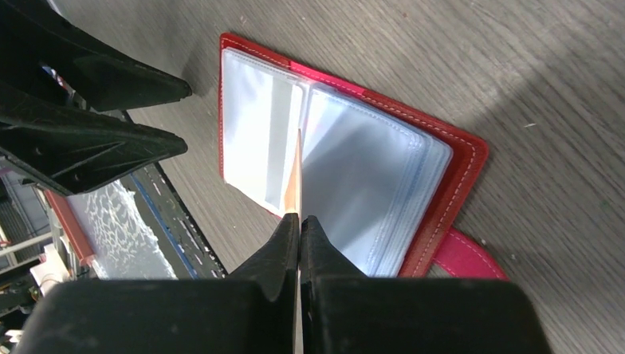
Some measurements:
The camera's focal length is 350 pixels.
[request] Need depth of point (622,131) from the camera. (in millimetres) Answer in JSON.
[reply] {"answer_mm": 103}
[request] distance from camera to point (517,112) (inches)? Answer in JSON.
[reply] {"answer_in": 4.7}
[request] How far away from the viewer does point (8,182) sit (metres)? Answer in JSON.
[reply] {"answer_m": 3.203}
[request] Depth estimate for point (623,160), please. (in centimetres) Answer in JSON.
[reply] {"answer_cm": 10.6}
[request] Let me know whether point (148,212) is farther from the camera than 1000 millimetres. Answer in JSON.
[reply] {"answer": false}
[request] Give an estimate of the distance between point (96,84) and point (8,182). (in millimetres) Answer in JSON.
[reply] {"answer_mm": 4057}
